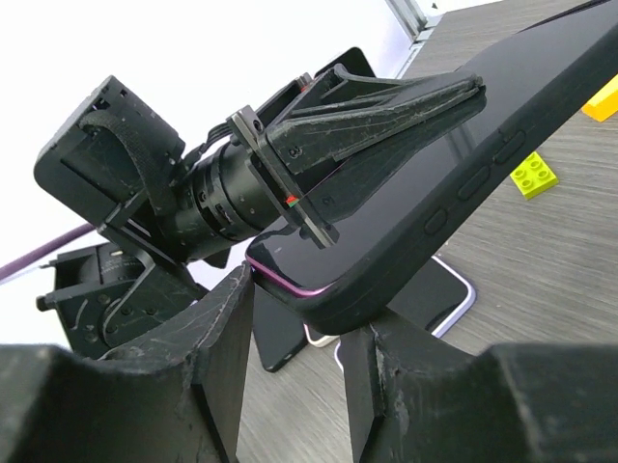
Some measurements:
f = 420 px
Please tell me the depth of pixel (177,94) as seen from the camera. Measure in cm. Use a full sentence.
In this image, the depth of pixel (177,94) is roughly 56.8 centimetres.

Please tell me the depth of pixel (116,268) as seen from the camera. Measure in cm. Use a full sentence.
In this image, the depth of pixel (116,268) is roughly 24.4 centimetres.

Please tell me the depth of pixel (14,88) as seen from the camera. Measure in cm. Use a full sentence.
In this image, the depth of pixel (14,88) is roughly 47.2 centimetres.

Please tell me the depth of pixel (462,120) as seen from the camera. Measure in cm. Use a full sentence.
In this image, the depth of pixel (462,120) is roughly 14.1 centimetres.

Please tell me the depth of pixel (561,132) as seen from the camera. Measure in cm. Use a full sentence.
In this image, the depth of pixel (561,132) is roughly 41.9 centimetres.

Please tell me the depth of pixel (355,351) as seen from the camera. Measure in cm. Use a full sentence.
In this image, the depth of pixel (355,351) is roughly 9.9 centimetres.

